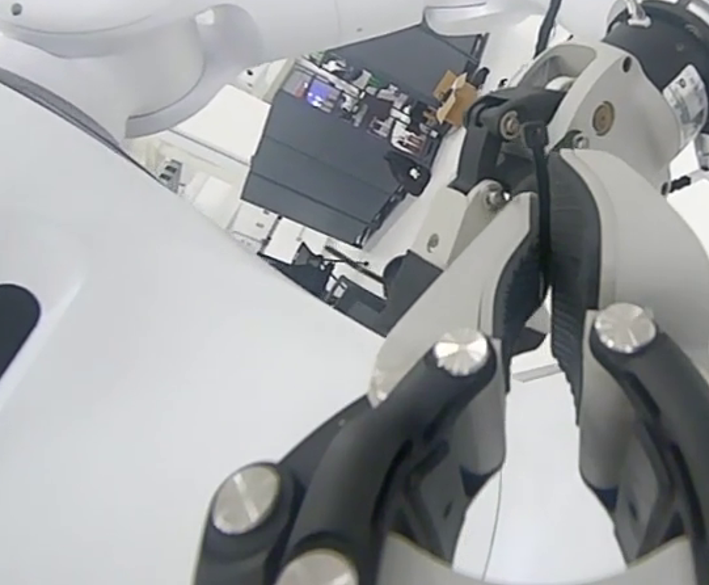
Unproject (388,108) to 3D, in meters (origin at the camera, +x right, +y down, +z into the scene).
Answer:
(0.304, -1.563, 4.925)

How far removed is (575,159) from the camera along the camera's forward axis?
4.21 inches

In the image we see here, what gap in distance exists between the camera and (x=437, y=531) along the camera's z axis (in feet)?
0.284

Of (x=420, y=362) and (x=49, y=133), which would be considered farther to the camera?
(x=49, y=133)

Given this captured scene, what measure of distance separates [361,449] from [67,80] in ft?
1.301

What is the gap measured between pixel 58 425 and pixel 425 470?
24.6 cm

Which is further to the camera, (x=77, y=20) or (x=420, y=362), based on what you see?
(x=77, y=20)

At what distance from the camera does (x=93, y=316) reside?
1.005 feet

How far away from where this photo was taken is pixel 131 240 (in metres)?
0.324

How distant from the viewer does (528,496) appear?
40.0 centimetres

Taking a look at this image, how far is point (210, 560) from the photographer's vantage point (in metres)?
0.077

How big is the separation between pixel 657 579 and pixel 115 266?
0.956ft

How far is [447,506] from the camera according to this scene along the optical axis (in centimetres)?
8.8

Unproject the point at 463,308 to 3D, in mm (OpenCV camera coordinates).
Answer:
(18, 2, 96)

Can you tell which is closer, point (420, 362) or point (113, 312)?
point (420, 362)

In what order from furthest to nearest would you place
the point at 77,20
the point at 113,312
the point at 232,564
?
the point at 77,20, the point at 113,312, the point at 232,564

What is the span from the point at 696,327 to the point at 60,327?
0.272 meters

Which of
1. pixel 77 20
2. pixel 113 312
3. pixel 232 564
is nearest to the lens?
pixel 232 564

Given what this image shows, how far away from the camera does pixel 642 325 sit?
7.9 centimetres

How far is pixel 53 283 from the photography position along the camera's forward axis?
0.300m

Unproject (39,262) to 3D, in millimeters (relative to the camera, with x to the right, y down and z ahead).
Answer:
(-121, -17, 297)

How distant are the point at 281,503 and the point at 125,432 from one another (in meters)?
0.246
